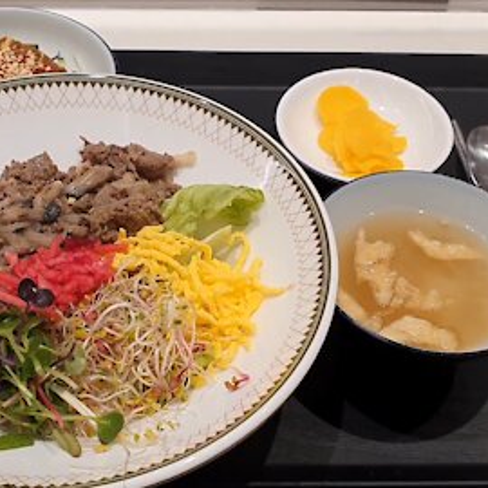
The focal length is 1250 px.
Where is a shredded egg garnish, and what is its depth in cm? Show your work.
Position in the image: (205, 284)
Edge pixels: (141, 230), (253, 326)
Size in pixels = sqrt((253 - 141)^2 + (326 - 230)^2) = 148 px
Physical size: about 7.3 cm
Depth = focal length * physical size / size in pixels = 1250 * 7.3 / 148 = 61.7 cm
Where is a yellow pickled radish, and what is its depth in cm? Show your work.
Position in the image: (356, 134)
Edge pixels: (320, 94), (391, 170)
Size in pixels = sqrt((391 - 320)^2 + (170 - 94)^2) = 104 px
Physical size: about 6.0 cm
Depth = focal length * physical size / size in pixels = 1250 * 6.0 / 104 = 72.1 cm
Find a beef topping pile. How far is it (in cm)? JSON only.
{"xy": [55, 206], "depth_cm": 63.7}
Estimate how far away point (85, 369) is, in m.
0.588
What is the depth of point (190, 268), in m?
0.623
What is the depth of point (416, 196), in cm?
66.2
